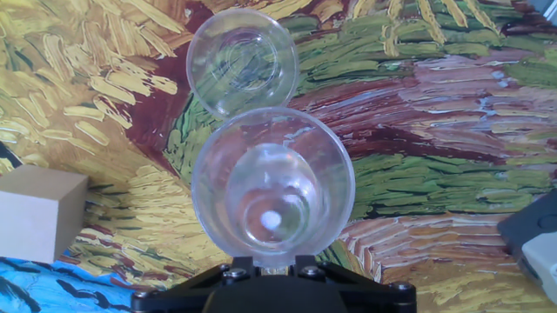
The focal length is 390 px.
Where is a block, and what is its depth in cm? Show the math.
Pixel: (43, 192)
Endpoints: (34, 260), (45, 169)
Apparent span = sqrt((45 - 34)**2 + (260 - 169)**2) = 92 px
Actual span ~ 8.1 cm
Distance = focal length * actual span / apparent span = 390 * 8.1 / 92 = 34.3 cm
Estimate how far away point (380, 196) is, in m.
0.394
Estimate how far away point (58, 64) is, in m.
0.341
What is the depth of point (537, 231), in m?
0.370
